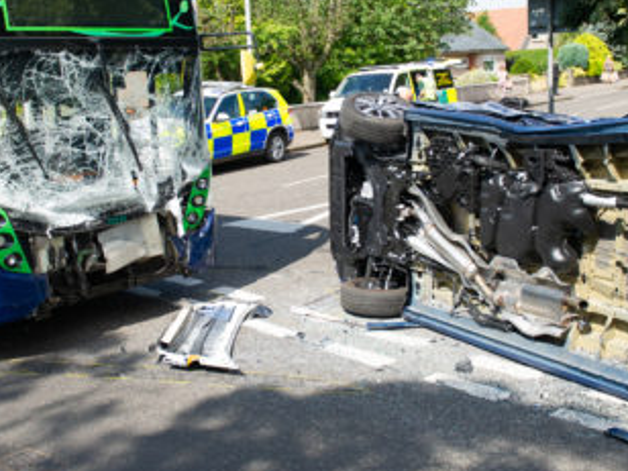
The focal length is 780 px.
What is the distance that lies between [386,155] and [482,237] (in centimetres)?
113

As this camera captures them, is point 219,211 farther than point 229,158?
No

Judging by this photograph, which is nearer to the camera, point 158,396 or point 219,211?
point 158,396

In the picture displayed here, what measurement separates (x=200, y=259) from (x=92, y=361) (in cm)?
147

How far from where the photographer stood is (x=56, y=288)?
5982 mm

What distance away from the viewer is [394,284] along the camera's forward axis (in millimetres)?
6615

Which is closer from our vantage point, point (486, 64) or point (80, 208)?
point (80, 208)

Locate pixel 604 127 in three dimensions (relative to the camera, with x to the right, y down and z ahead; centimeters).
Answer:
(169, -63, 458)

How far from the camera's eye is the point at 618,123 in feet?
14.8

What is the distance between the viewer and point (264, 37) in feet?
85.3

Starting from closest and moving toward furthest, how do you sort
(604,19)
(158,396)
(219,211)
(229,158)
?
(158,396) → (604,19) → (219,211) → (229,158)

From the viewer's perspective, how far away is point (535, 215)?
5121 millimetres

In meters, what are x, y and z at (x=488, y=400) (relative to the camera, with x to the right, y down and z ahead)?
(1.08, 1.02, 4.92)

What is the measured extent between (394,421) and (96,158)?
10.1 feet

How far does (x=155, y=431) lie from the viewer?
15.4 ft

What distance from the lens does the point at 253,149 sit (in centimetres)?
1731

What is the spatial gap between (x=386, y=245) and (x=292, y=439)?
2.23 meters

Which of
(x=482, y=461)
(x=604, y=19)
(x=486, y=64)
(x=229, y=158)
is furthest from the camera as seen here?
(x=486, y=64)

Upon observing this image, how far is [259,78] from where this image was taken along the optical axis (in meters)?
28.4

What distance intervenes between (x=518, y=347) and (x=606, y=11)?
5026mm

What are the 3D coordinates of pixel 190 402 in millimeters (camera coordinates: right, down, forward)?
(-793, 1069, 5077)

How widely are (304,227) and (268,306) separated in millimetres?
3421

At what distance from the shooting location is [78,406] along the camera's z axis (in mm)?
5106
